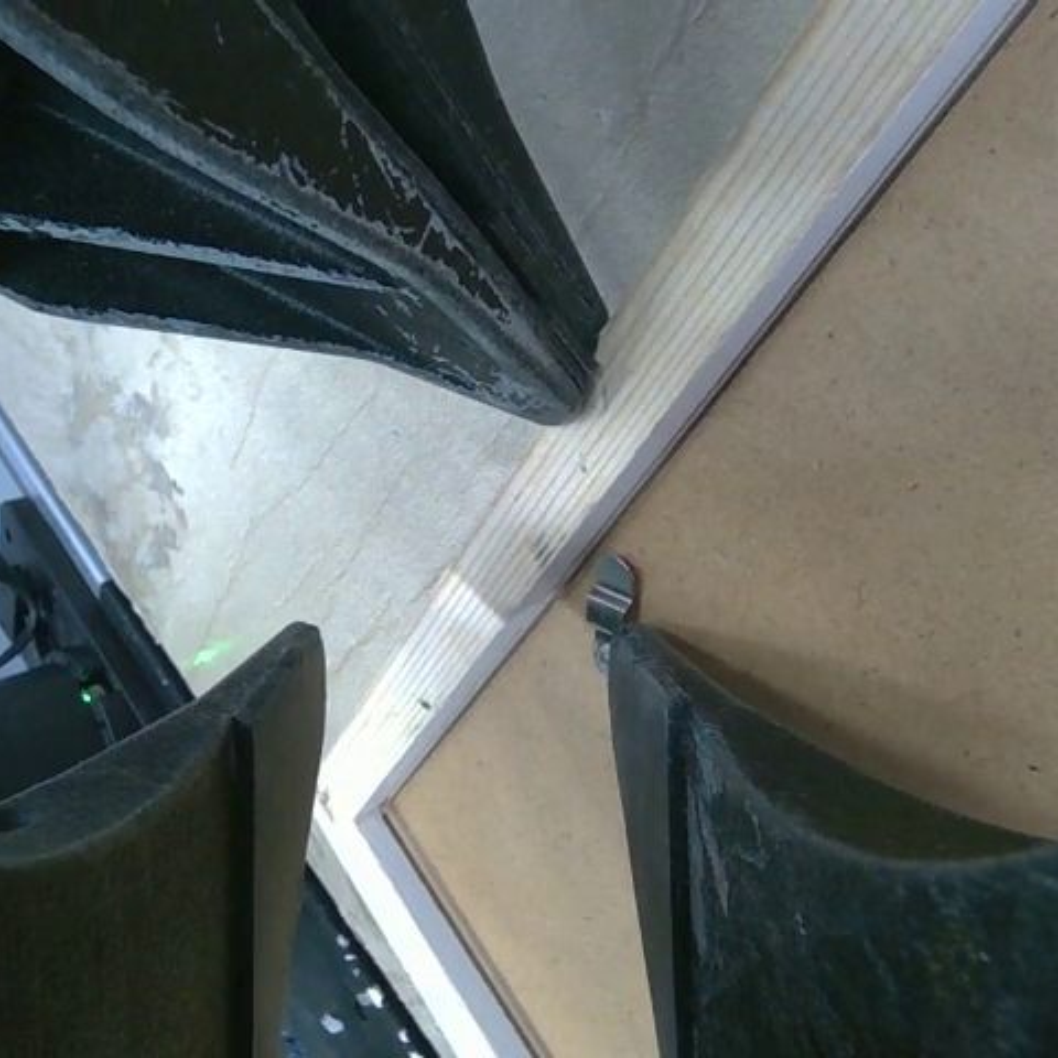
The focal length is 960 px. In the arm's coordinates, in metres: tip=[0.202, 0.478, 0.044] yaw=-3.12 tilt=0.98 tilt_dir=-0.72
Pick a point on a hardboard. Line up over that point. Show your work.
Hardboard: at (1006, 527)
Spot straight below the gripper: (536, 618)
Gap right in the picture ≈ 0.067 m
Gap up in the picture ≈ 0.029 m
Picture right, in the arm's axes = (cos(yaw), sin(yaw)) = (cos(-3.12), sin(-3.12)) = (-1.000, -0.022)
Picture up, in the arm's axes = (-sin(yaw), cos(yaw)) = (0.022, -1.000)
Move = gap right × picture right + gap up × picture up = 0.067 × (-1.000, -0.022) + 0.029 × (0.022, -1.000) = (-0.066, -0.030) m
New position = tip + move = (0.202, 0.478) + (-0.066, -0.030) = (0.136, 0.448) m
Length of the move = √((-0.066)² + (-0.030)²) = 0.072 m
Already lined up (within 0.02 m)? 0.072 ≥ 0.02, so no
